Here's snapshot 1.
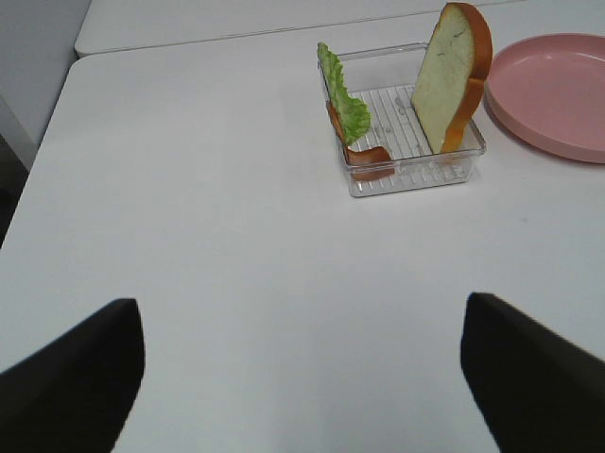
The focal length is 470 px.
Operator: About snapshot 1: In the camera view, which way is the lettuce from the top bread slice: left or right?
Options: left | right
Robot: left
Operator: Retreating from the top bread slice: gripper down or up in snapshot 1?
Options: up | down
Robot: down
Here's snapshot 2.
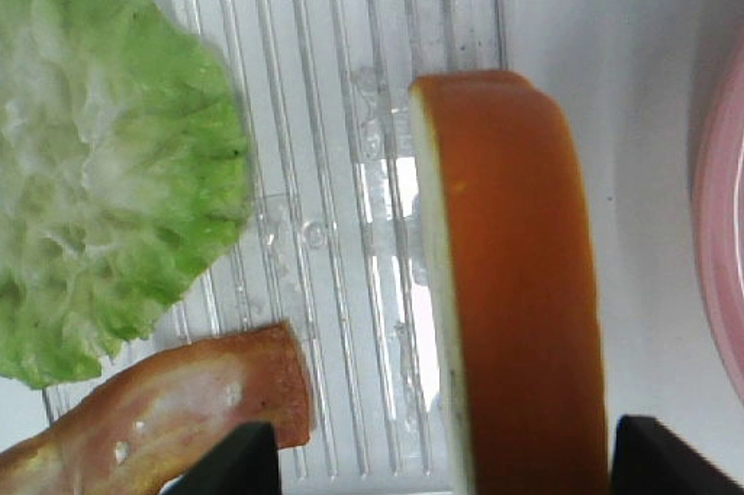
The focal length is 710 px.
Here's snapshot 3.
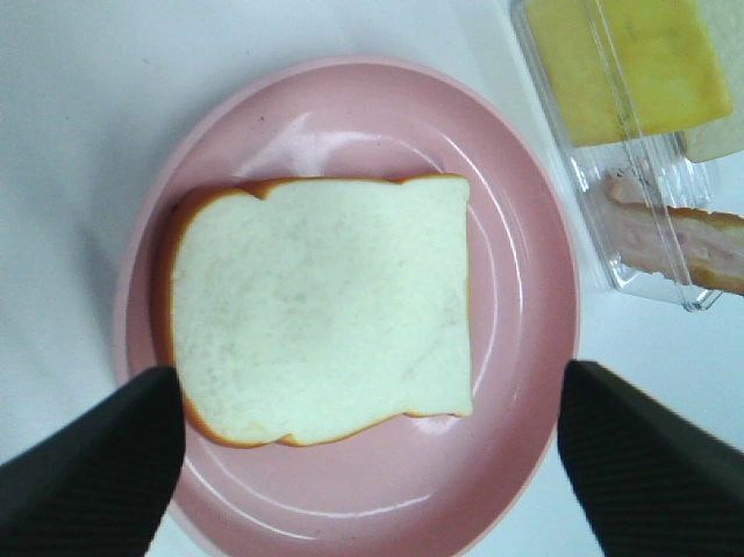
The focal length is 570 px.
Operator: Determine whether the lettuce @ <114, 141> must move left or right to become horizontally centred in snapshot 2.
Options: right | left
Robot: right
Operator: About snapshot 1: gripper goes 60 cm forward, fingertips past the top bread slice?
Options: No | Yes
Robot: Yes
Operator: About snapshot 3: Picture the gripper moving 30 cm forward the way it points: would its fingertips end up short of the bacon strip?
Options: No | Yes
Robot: No
